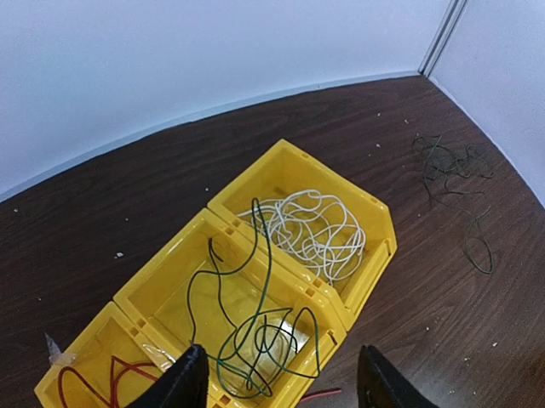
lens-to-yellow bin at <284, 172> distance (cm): 33.7
